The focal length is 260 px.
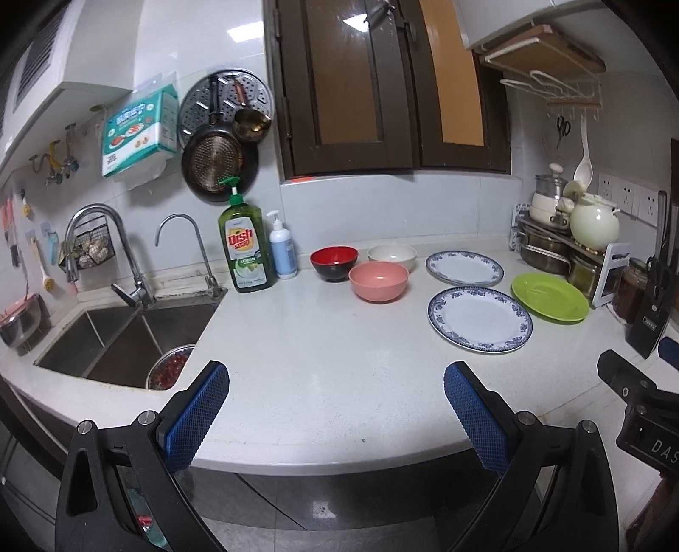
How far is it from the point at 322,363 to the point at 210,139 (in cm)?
58.9

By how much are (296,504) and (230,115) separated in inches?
35.37

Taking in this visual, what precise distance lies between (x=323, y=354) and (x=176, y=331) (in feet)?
1.788

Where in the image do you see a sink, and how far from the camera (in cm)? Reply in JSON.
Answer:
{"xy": [123, 339], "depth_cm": 56.0}

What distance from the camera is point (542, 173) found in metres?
0.599

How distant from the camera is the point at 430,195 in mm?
668

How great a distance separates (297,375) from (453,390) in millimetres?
316

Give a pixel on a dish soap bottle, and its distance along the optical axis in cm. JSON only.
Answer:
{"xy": [245, 251], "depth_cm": 59.6}

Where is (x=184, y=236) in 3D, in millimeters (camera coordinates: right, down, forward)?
(-460, -160, 687)

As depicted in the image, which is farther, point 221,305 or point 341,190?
point 341,190

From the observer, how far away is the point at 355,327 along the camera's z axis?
0.477m

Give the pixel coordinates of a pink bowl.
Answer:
[378, 281]

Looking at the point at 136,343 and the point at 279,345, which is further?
the point at 136,343

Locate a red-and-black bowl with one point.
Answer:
(333,262)

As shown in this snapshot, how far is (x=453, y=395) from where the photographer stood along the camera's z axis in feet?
0.326

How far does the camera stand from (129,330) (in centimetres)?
59.3

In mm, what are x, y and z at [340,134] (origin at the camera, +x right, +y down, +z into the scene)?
(13, -432, 640)

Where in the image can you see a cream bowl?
(392, 255)

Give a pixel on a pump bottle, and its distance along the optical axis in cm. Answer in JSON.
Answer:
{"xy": [283, 251], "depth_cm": 65.5}

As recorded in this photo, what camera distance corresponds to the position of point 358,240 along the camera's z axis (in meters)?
0.724

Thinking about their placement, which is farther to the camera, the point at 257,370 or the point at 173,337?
the point at 173,337

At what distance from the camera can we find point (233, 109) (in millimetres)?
519

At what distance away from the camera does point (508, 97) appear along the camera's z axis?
54.6 centimetres
